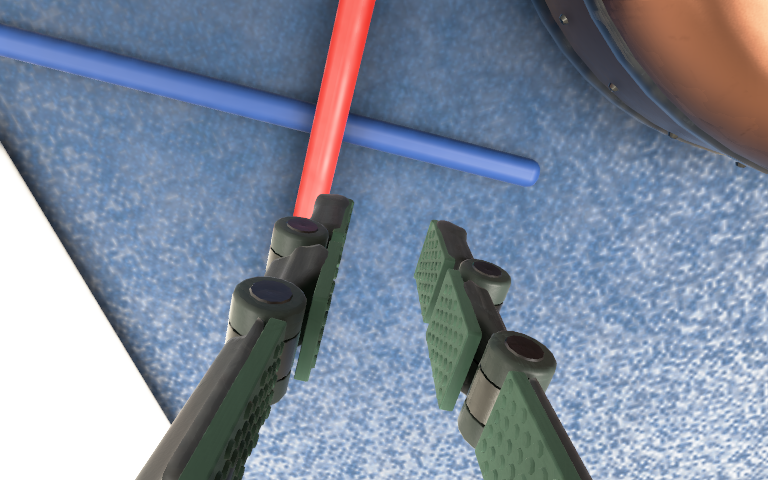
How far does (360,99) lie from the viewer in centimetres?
42.6

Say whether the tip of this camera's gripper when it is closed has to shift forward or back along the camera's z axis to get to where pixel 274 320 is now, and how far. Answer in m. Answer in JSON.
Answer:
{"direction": "back", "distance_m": 0.067}

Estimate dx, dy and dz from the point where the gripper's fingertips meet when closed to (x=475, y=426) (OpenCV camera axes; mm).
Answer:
(21, 35, -52)

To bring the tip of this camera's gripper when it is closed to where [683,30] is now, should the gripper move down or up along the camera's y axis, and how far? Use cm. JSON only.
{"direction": "up", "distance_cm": 10.9}

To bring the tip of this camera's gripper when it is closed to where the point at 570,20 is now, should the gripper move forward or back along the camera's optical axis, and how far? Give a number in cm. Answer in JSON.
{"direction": "forward", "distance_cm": 16.5}

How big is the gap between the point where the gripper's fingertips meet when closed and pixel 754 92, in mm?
216

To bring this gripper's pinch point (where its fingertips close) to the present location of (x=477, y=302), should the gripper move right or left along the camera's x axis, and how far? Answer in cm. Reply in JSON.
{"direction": "right", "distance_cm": 2.4}

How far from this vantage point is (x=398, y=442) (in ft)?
1.87

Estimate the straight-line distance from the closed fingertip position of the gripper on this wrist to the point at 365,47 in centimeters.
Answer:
29.1

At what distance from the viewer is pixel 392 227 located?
18.54 inches

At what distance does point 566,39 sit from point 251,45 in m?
0.24

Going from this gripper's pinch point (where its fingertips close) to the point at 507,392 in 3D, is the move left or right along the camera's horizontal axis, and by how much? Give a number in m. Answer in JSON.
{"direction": "right", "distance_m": 0.025}

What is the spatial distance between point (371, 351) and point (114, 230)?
0.887 feet

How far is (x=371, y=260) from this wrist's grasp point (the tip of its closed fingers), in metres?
0.31

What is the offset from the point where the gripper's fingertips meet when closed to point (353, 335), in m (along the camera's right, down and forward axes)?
(-0.031, 0.089, 0.345)

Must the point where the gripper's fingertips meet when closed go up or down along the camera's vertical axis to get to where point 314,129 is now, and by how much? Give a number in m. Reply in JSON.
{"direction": "up", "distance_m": 0.094}

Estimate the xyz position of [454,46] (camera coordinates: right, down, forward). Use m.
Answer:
(0.057, -0.156, 0.411)

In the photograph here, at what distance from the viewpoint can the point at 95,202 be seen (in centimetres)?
46.0

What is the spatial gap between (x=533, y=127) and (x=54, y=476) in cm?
60.8

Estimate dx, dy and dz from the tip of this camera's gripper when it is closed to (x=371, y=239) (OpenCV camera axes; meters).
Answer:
(-0.012, -0.008, 0.305)
